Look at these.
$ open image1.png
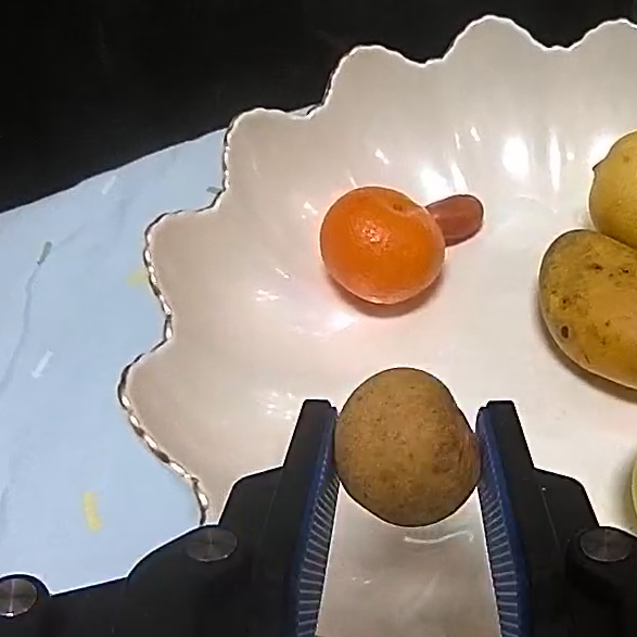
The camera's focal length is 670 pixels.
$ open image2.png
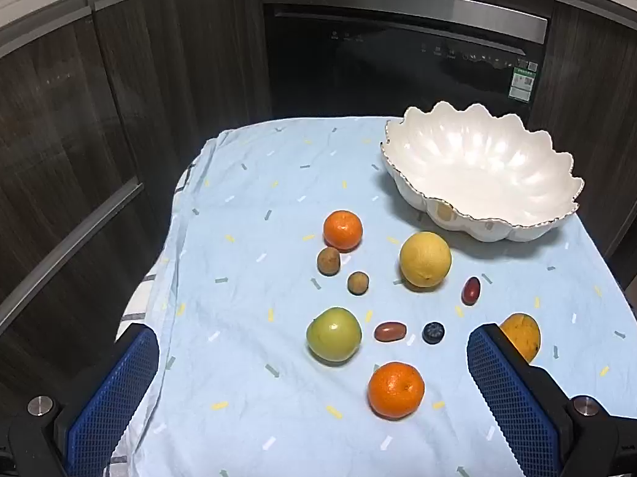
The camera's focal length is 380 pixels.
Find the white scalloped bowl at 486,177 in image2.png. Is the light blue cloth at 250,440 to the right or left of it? left
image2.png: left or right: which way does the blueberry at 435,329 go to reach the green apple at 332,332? left
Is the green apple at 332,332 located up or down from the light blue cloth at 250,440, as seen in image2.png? up
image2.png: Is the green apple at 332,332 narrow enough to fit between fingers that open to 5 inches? yes
